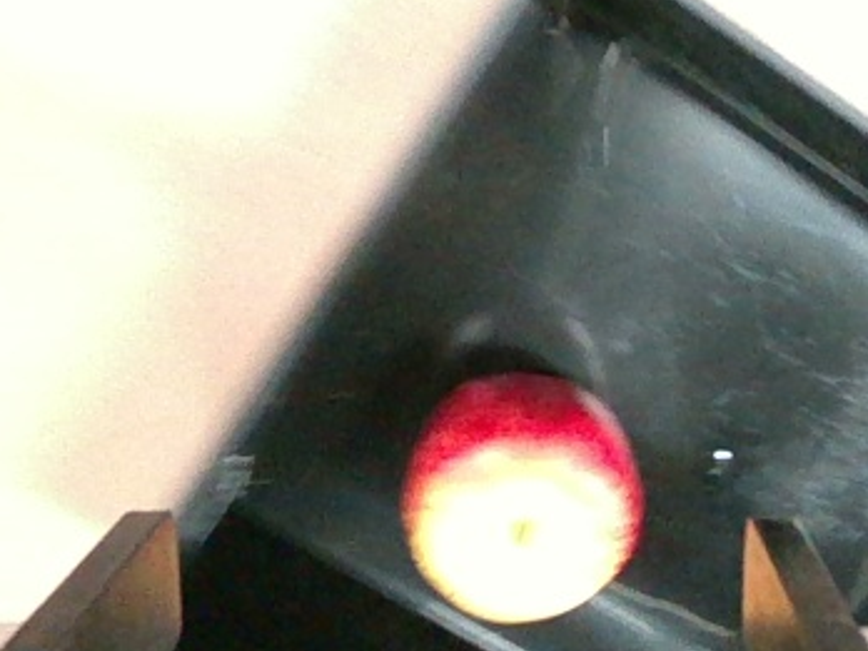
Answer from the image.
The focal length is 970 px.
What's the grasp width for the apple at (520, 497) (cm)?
7.4 cm.
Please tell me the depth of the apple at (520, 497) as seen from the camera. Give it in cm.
28.6 cm.
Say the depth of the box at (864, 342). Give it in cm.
34.6 cm.
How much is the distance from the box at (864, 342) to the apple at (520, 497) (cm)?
14.2 cm.
